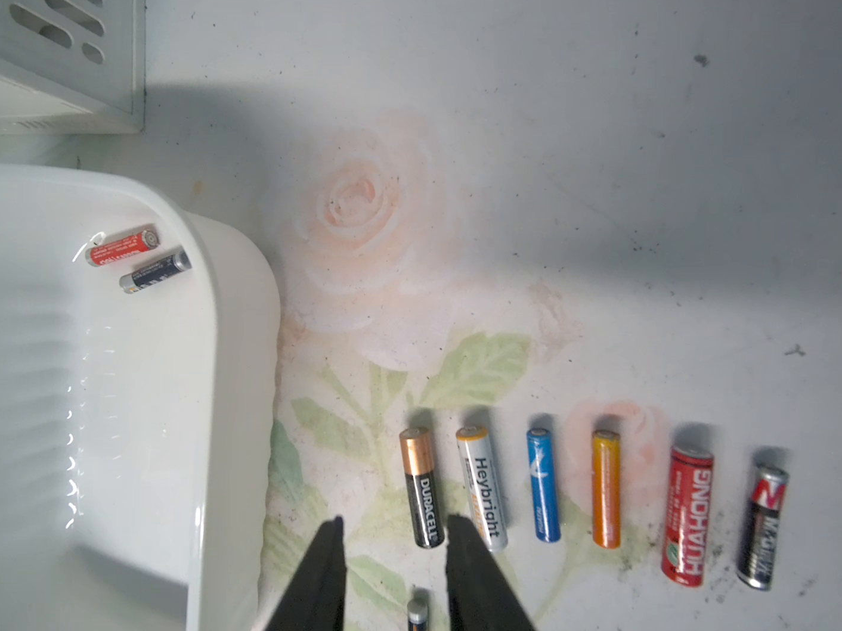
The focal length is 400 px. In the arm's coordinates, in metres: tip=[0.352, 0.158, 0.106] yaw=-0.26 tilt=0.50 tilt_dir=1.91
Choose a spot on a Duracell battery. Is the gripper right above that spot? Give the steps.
Duracell battery: at (417, 455)
Spot straight below the gripper: (444, 409)
Gap right in the picture: about -0.010 m
Gap up in the picture: about -0.017 m
Picture right, in the arm's axes = (cos(yaw), sin(yaw)) = (cos(-0.26), sin(-0.26)) = (0.966, -0.257)
Picture up, in the arm's axes = (-sin(yaw), cos(yaw)) = (0.257, 0.966)
Move = gap right * picture right + gap up * picture up = -0.010 * (0.966, -0.257) + (-0.017) * (0.257, 0.966) = (-0.014, -0.014) m
New position = tip + move = (0.352, 0.158) + (-0.014, -0.014) = (0.338, 0.144) m
Distance to move = sqrt((-0.014)^2 + (-0.014)^2) = 0.01980 m
Lined up (within 0.02 m)? 0.01980 < 0.02, so yes
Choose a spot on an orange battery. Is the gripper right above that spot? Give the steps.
Orange battery: at (604, 443)
Spot straight below the gripper: (444, 409)
Gap right in the picture: about 0.064 m
Gap up in the picture: about -0.005 m
Picture right, in the arm's axes = (cos(yaw), sin(yaw)) = (cos(-0.26), sin(-0.26)) = (0.966, -0.257)
Picture up, in the arm's axes = (-sin(yaw), cos(yaw)) = (0.257, 0.966)
Move = gap right * picture right + gap up * picture up = 0.064 * (0.966, -0.257) + (-0.005) * (0.257, 0.966) = (0.061, -0.021) m
New position = tip + move = (0.352, 0.158) + (0.061, -0.021) = (0.413, 0.137) m
Distance to move = sqrt(0.061^2 + (-0.021)^2) = 0.065 m
Lined up (within 0.02 m)? 0.065 >= 0.02, so no
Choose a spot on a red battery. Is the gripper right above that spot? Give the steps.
Red battery: at (139, 242)
Spot straight below the gripper: (444, 409)
Gap right in the picture: about -0.162 m
Gap up in the picture: about 0.072 m
Picture right, in the arm's axes = (cos(yaw), sin(yaw)) = (cos(-0.26), sin(-0.26)) = (0.966, -0.257)
Picture up, in the arm's axes = (-sin(yaw), cos(yaw)) = (0.257, 0.966)
Move = gap right * picture right + gap up * picture up = -0.162 * (0.966, -0.257) + 0.072 * (0.257, 0.966) = (-0.138, 0.111) m
New position = tip + move = (0.352, 0.158) + (-0.138, 0.111) = (0.214, 0.269) m
Distance to move = sqrt((-0.138)^2 + 0.111^2) = 0.177 m
Lined up (within 0.02 m)? 0.177 >= 0.02, so no
